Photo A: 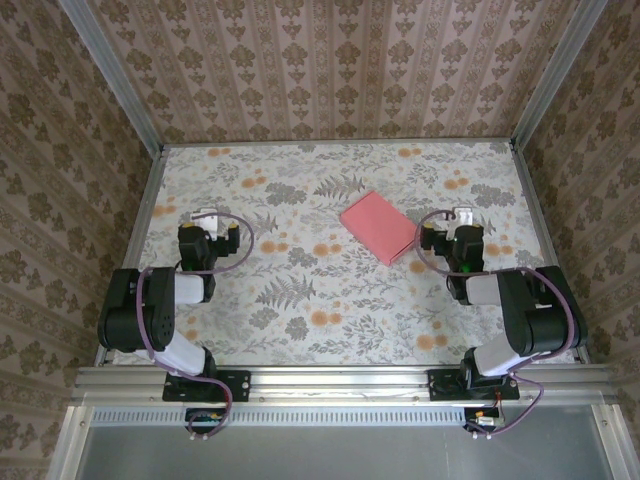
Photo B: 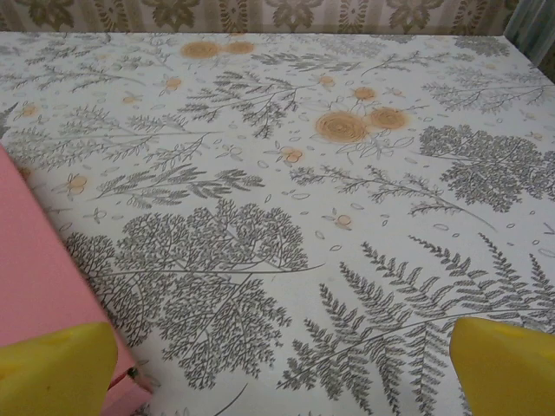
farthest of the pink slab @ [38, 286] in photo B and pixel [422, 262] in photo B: pixel [422, 262] in photo B
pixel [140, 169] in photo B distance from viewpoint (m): 0.23
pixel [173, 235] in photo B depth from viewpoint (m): 0.20
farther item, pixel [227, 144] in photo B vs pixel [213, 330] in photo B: pixel [227, 144] in photo B
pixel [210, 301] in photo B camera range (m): 0.17
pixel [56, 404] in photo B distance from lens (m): 0.07
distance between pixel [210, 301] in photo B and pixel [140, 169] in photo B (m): 0.11
